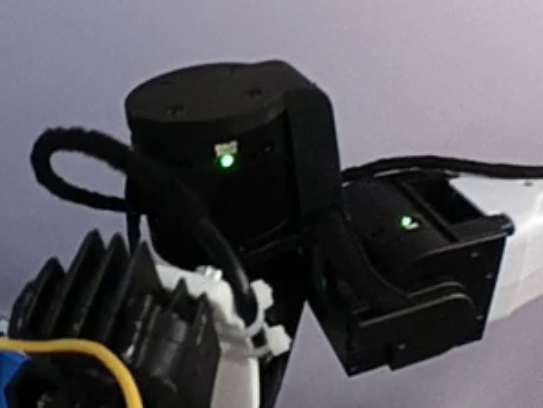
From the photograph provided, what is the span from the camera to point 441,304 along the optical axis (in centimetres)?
23.9

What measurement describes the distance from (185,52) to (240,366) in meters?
0.461

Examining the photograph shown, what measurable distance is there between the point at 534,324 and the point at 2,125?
0.654 m

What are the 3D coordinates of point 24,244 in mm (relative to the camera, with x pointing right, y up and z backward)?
(-299, -53, -718)

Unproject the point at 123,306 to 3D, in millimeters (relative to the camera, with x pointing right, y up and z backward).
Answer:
(-28, -20, -118)

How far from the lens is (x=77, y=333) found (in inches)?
4.33

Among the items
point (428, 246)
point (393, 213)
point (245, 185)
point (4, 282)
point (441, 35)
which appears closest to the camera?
point (245, 185)

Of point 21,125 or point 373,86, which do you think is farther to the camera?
point 21,125

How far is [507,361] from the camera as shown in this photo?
691 mm

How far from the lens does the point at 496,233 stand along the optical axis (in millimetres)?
253

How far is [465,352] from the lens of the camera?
0.692m

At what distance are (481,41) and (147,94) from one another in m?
0.438

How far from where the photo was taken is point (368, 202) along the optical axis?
27.7cm

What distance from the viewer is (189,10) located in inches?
23.18

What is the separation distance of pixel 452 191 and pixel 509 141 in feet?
1.123

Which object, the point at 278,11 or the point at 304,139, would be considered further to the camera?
the point at 278,11

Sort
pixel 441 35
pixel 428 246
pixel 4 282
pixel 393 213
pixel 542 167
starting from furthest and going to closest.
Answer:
1. pixel 4 282
2. pixel 441 35
3. pixel 542 167
4. pixel 393 213
5. pixel 428 246

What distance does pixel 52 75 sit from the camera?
24.97 inches

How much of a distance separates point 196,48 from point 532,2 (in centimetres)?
33.4

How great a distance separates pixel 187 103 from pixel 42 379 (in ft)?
0.329

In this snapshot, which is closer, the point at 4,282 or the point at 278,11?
the point at 278,11

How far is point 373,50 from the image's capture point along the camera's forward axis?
577mm

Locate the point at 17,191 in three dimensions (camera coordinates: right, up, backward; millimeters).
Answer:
(-299, 12, -692)
